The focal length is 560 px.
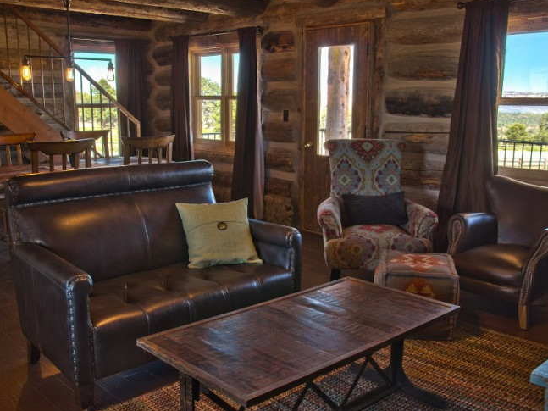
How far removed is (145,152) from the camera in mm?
7601

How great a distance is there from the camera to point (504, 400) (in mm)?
2590

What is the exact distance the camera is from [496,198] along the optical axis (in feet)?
13.4

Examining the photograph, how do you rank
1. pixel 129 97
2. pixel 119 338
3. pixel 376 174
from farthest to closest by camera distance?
pixel 129 97
pixel 376 174
pixel 119 338

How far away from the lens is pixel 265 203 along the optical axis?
6.31 meters

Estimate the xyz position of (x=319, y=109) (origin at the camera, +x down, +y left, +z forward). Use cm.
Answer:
(-95, -45, 558)

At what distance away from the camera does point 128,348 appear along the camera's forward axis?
2.48 m

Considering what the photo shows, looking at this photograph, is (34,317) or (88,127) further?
(88,127)

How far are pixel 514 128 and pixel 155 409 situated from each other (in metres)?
3.47

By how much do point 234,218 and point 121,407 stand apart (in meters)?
1.26

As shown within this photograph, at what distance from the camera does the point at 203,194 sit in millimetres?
3568

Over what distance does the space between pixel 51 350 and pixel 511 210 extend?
3.11 m

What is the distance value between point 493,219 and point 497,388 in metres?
1.61

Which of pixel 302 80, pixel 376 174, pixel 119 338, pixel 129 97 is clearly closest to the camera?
pixel 119 338

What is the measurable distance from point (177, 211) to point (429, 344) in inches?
64.9

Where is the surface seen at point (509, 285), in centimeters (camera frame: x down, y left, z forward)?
(48, -143, 345)

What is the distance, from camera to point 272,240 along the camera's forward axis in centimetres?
325

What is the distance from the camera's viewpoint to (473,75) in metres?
4.30

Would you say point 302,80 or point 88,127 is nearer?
point 302,80

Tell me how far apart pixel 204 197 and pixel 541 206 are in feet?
7.42

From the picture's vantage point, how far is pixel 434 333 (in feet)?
10.5

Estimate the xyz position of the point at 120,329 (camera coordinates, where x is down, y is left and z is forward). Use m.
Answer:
(0.54, 0.67, 2.44)

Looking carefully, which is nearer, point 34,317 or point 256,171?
point 34,317
